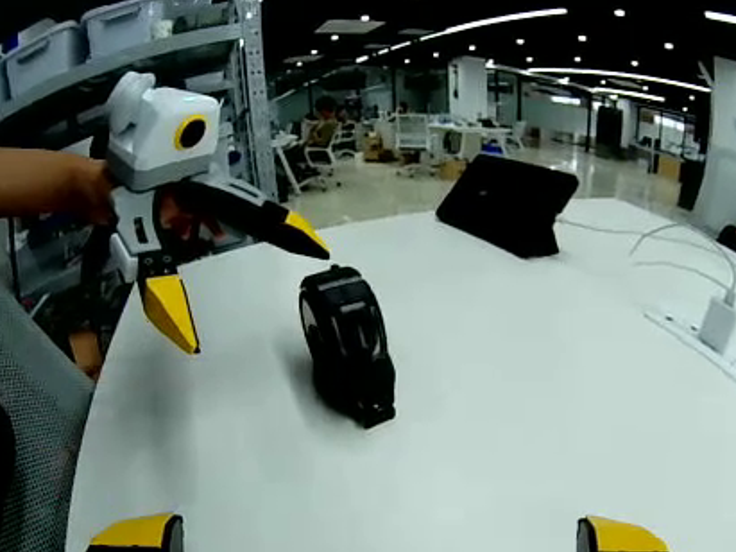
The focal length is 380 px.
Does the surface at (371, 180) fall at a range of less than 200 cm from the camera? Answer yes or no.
no
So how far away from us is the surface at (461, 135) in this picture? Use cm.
462.7
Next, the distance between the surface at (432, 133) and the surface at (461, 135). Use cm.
37.4
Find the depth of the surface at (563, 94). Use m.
5.028
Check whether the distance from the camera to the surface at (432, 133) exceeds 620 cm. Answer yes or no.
no
